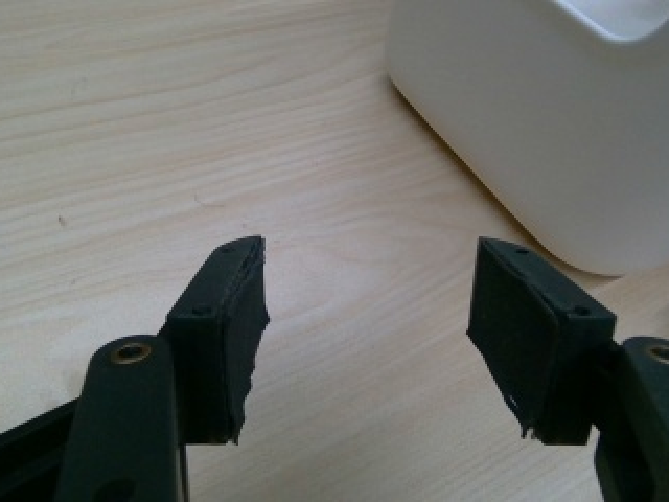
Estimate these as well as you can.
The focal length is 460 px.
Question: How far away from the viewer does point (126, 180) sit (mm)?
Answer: 190 mm.

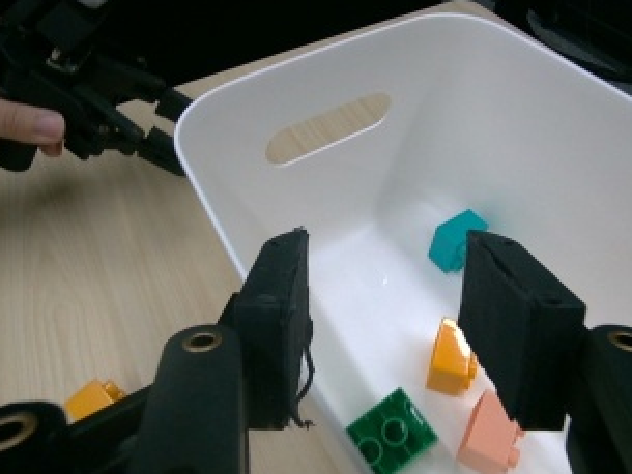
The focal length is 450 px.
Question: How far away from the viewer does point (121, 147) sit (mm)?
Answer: 299 mm.

